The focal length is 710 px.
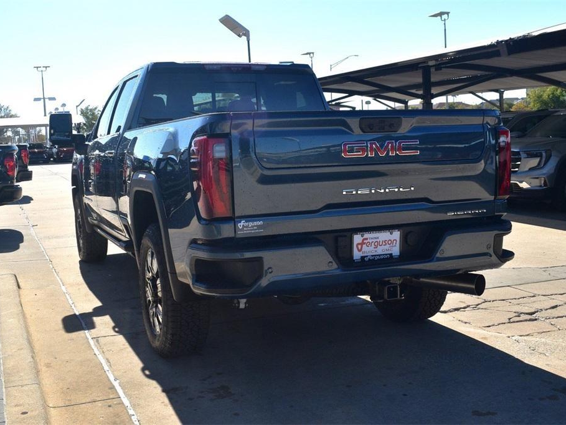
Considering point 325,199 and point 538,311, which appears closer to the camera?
point 325,199

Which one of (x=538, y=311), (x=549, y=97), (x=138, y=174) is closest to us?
(x=138, y=174)

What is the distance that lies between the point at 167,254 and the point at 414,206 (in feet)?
5.11

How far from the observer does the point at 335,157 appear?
4.12 m

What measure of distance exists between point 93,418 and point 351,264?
1.71 meters

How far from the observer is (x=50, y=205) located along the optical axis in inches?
642

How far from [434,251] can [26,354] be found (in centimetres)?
285

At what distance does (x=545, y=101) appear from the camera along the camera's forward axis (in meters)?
45.4

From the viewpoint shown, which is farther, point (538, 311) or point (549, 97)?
point (549, 97)

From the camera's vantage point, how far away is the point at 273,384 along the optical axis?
176 inches

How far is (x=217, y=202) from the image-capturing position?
12.8ft

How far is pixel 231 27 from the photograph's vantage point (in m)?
21.1

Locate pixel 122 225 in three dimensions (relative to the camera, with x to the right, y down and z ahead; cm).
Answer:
(-133, 11, 593)

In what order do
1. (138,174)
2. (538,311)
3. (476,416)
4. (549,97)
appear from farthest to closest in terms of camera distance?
(549,97) > (538,311) > (138,174) > (476,416)

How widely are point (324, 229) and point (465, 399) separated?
1283 mm

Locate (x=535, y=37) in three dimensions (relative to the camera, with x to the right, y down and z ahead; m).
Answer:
(4.22, -2.92, 11.85)

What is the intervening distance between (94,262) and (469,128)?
18.3 feet

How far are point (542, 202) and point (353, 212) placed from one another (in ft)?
34.7

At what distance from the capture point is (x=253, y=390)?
4386 millimetres

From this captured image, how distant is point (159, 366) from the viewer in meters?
4.88

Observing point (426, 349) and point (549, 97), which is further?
point (549, 97)

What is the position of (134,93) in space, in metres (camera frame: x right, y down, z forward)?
(-1.29, -1.04, 6.22)

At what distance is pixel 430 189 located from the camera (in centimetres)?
441
